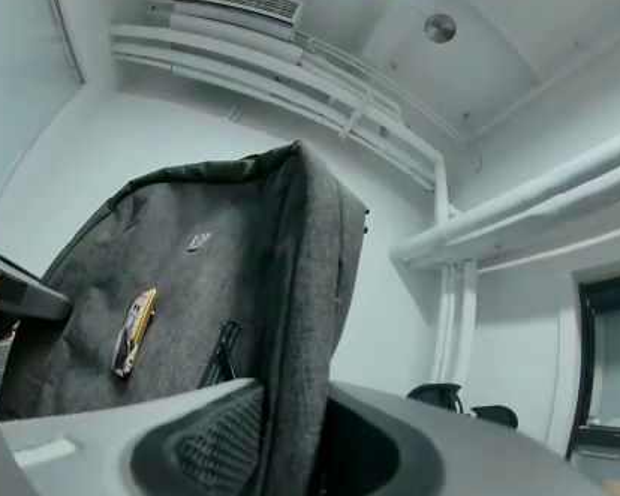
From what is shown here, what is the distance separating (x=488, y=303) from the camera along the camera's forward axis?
4.211 feet

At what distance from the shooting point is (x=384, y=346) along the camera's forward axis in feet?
4.935

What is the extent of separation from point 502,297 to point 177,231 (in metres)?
1.749

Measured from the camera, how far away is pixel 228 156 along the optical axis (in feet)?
5.015

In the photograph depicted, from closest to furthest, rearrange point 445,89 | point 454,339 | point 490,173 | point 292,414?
point 292,414 → point 454,339 → point 490,173 → point 445,89

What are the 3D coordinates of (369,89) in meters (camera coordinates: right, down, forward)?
(0.456, -1.199, 1.521)

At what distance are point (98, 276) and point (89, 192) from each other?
1.607 meters

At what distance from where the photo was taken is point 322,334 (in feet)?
0.319

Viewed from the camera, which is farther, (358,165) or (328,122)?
(358,165)

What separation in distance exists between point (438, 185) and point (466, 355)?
3.833 feet

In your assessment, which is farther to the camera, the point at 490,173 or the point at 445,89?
the point at 445,89

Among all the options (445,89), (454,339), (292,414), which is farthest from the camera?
(445,89)

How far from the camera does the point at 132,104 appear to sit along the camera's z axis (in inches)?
54.57

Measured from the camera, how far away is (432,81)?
5.189 ft

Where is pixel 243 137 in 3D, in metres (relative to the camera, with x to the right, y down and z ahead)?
(-0.502, -0.865, 1.623)

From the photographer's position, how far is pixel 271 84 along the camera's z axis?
1426 mm

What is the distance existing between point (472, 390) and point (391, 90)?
2193 millimetres

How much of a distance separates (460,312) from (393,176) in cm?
133.1

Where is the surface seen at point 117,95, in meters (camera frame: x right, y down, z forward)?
(-1.606, -1.362, 1.363)

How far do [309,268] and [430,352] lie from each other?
2.008 m

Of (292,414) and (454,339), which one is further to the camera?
(454,339)

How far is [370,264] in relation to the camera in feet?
5.482

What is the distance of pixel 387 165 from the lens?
2070 millimetres
